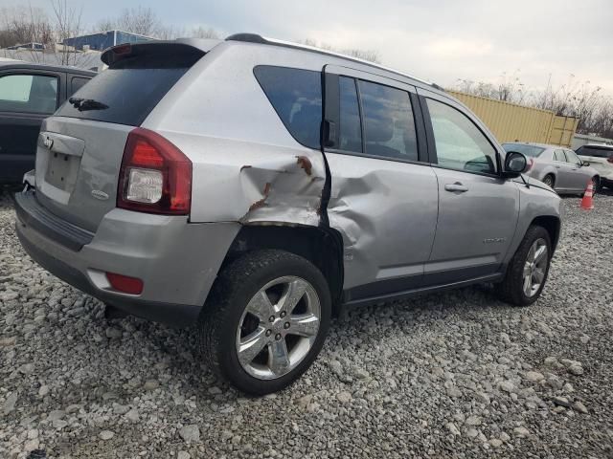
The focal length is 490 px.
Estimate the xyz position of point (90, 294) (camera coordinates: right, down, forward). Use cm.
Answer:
(-100, 30, 225)

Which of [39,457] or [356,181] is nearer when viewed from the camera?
[39,457]

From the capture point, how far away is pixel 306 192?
2486mm

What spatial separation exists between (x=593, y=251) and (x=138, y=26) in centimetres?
2823

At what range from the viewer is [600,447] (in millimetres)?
2482

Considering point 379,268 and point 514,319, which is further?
point 514,319

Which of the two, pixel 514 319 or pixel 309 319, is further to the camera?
pixel 514 319

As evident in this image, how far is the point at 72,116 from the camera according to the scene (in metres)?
2.58

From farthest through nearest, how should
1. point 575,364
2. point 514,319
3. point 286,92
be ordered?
point 514,319, point 575,364, point 286,92

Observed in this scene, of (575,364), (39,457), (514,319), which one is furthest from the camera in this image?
(514,319)

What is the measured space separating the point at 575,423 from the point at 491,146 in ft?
6.71

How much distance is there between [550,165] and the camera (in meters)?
12.2

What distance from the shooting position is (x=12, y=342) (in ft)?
9.29

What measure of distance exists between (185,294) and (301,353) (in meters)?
0.81

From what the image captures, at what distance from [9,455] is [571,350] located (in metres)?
3.56

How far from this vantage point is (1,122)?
5535 millimetres

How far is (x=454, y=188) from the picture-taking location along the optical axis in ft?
10.8

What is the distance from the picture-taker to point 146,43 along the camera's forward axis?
260 cm

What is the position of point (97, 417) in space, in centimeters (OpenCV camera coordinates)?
(-98, 88, 227)

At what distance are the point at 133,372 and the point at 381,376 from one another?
1430 millimetres

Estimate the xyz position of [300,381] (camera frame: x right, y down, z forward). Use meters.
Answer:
(-0.04, 0.87, 2.79)

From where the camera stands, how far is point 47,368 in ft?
8.56

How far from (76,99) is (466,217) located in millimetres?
2588
